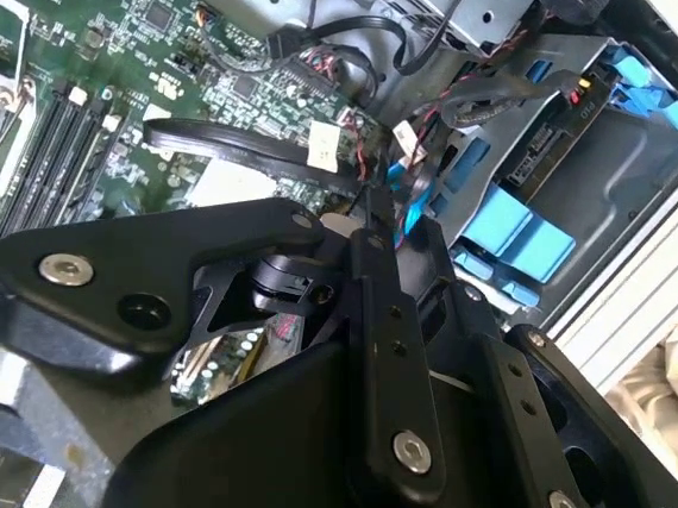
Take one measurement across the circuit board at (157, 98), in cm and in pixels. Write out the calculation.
True size ≈ 18.4 cm
Endpoints: (35, 98), (346, 98)
Size in pixels = 346 - 35 = 311 px
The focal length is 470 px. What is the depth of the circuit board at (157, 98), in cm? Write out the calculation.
Distance from the camera = focal length × true size / size in pixels = 470 × 18.4 / 311 = 27.8 cm
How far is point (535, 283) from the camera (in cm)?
23.1
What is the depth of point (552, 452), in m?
0.075
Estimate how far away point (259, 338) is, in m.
0.363
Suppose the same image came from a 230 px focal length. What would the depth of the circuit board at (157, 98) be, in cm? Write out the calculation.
Distance from the camera = focal length × true size / size in pixels = 230 × 18.4 / 311 = 13.6 cm
